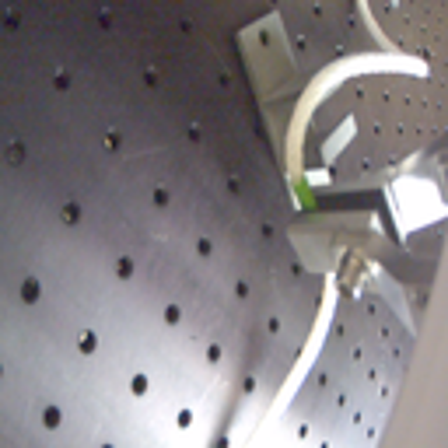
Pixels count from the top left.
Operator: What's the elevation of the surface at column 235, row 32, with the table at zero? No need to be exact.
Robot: 0 mm
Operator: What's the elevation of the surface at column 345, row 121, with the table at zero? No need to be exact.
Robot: 28 mm
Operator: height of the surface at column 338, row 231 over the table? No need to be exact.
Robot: 55 mm
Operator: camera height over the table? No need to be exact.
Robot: 128 mm
